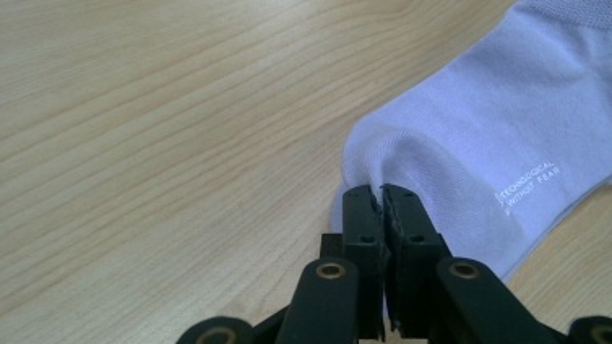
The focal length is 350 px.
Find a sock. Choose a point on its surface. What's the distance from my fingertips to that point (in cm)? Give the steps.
Where the fingertips would meet: at (371, 218), depth: about 11.4 cm
Sock: at (526, 127), depth: about 16.5 cm
Forward = object depth - fingertip depth = 16.5 - 11.4 = 5.1 cm
Right of the fingertips: about 7.8 cm
Down from the fingertips: about -3.9 cm
Distance = sqrt(forward^2 + right^2 + down^2) = sqrt(5.1^2 + 7.8^2 + (-3.9)^2) = 10.1 cm
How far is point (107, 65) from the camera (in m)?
0.18
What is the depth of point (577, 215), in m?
0.18
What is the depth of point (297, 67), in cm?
19.3
